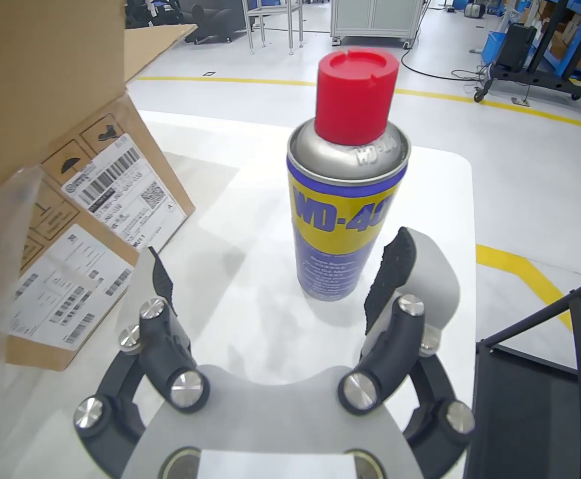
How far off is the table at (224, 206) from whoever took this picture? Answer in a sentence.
Along the camera's viewing axis, the table at (224, 206) is 31 cm out.
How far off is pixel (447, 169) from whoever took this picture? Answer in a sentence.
Along the camera's viewing axis, pixel (447, 169) is 32 cm out.
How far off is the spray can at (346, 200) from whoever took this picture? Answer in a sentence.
Along the camera's viewing axis, the spray can at (346, 200) is 11 cm out.
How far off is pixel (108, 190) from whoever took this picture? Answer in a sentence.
Along the camera's viewing axis, pixel (108, 190) is 19 cm out.
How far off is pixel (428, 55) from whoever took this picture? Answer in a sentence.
Along the camera's viewing axis, pixel (428, 55) is 232 cm out.
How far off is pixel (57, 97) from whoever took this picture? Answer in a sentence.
Along the camera's viewing axis, pixel (57, 97) is 13 cm out.
